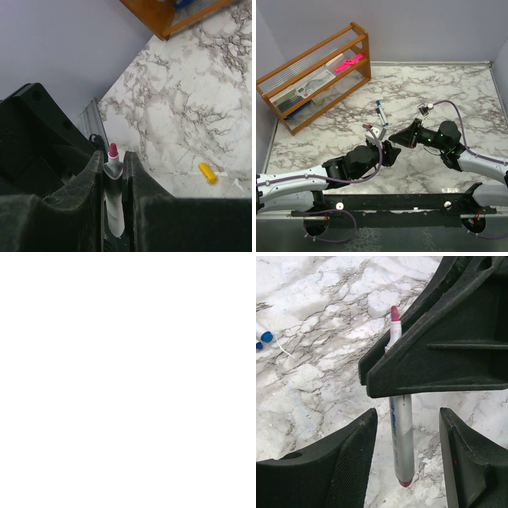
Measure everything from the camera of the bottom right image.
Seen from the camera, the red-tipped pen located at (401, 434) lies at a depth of 5 in.
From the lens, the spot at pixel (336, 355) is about 13 in away.
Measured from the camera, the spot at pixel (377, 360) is 5 in away.
